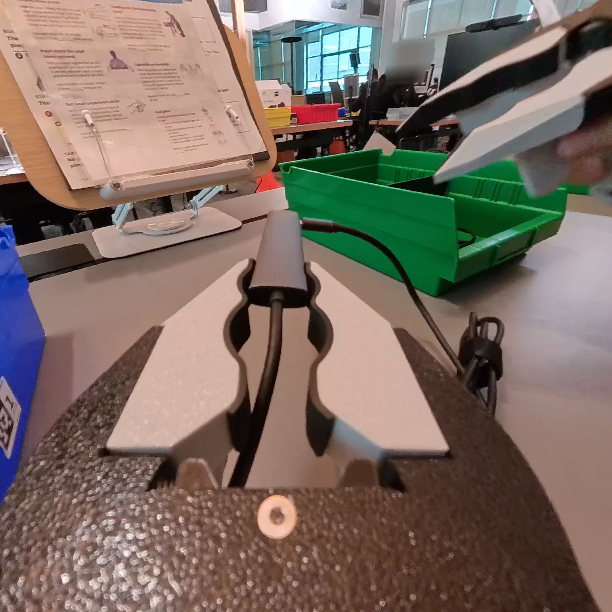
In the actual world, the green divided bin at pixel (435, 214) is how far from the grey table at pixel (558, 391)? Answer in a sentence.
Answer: That's roughly 16.1 cm.
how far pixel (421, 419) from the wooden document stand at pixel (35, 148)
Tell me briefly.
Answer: Roughly 44.5 cm in a straight line.
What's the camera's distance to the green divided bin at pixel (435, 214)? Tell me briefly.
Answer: Roughly 29.1 cm.
